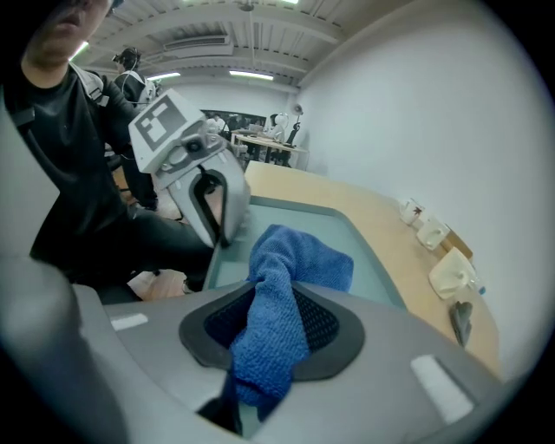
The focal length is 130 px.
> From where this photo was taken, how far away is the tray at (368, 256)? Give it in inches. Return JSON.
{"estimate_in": 8.0}
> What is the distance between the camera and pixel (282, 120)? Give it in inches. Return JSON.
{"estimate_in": 59.4}
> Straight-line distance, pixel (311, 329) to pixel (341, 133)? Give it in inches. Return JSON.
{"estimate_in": 80.8}
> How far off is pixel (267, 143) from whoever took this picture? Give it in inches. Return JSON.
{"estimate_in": 54.5}
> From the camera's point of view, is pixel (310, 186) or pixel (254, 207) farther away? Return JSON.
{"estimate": "pixel (310, 186)"}
